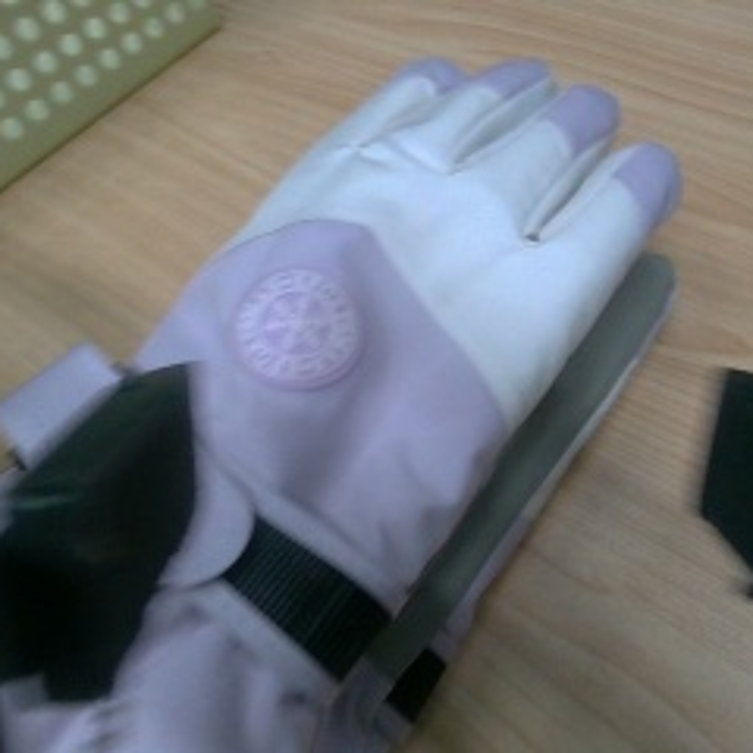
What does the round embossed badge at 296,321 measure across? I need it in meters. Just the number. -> 0.027
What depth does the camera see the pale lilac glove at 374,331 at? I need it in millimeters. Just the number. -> 156
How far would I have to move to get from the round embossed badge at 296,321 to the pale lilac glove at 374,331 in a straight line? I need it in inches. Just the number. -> 0.7
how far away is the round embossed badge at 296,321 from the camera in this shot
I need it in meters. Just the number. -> 0.150
